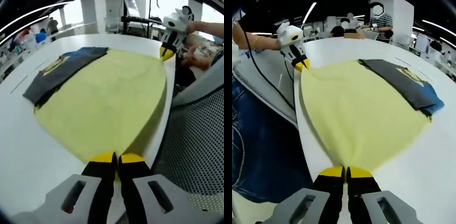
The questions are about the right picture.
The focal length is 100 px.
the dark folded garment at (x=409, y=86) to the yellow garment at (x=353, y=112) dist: 19.8 cm
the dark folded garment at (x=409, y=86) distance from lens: 23.3 cm
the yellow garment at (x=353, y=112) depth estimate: 17.0 cm
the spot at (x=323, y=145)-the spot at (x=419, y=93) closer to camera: The spot at (x=323, y=145)
